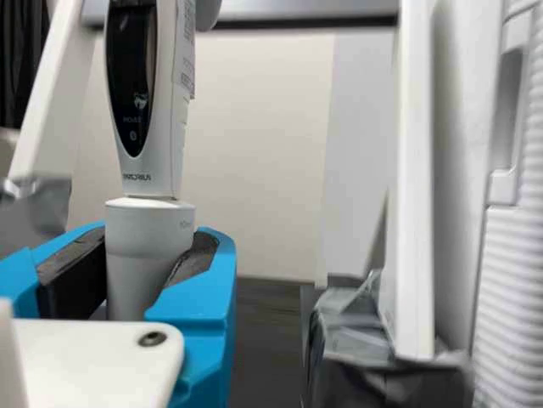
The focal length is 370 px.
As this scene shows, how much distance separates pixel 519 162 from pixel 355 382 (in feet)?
0.519

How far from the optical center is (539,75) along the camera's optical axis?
0.671ft

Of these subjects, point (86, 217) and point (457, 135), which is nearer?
point (457, 135)

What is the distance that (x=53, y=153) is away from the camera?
0.278m

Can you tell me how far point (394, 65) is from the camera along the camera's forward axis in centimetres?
26.6

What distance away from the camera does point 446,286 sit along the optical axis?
27.0 cm

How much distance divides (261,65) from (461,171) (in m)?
0.775

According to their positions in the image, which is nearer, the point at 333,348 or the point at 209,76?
the point at 333,348

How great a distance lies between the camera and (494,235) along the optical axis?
227 millimetres

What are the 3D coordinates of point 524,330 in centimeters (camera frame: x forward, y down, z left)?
(20.8, 7.0, -14.1)

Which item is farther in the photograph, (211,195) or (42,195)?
(211,195)

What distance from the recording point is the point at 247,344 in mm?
472

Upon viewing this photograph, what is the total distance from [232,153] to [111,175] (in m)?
0.342

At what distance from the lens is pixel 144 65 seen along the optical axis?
0.104 m

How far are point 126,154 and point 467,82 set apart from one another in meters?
0.244

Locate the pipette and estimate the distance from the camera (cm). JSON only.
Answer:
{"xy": [148, 111], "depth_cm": 10.7}

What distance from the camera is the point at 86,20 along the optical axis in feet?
0.978

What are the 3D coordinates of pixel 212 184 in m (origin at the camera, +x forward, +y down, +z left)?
(0.982, -0.055, 0.156)
